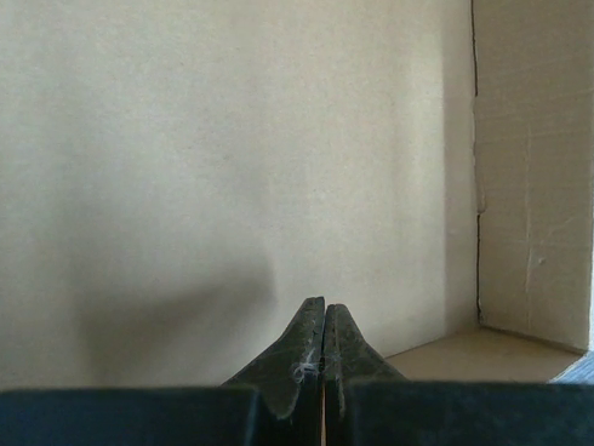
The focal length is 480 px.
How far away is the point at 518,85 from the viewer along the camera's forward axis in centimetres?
22.2

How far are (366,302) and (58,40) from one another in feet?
0.500

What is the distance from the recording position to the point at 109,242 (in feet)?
0.488

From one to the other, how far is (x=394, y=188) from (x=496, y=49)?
0.282 ft

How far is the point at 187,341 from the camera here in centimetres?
16.6

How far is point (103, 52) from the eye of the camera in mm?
145

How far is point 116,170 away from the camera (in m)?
0.149

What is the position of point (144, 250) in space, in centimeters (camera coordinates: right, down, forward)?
(-4.9, 0.9, 15.5)

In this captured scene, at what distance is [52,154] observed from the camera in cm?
13.9

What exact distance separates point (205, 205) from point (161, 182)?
17 millimetres

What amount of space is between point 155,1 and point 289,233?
9.0 cm

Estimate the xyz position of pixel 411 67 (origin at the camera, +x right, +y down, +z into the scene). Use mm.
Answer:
(52, -71, 217)

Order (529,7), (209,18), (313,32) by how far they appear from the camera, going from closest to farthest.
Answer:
(209,18) < (313,32) < (529,7)

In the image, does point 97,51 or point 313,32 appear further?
point 313,32

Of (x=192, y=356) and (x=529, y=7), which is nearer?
(x=192, y=356)

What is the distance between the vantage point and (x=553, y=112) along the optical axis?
211mm

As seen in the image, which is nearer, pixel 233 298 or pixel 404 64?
pixel 233 298

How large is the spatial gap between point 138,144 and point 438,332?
0.589 feet

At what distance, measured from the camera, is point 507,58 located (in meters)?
0.224

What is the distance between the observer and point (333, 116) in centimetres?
19.5

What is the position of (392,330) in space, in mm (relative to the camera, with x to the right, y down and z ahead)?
(47, 53, 228)

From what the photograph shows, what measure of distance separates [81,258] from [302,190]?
0.083 m

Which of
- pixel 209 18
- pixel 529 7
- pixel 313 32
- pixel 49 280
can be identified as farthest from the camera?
pixel 529 7
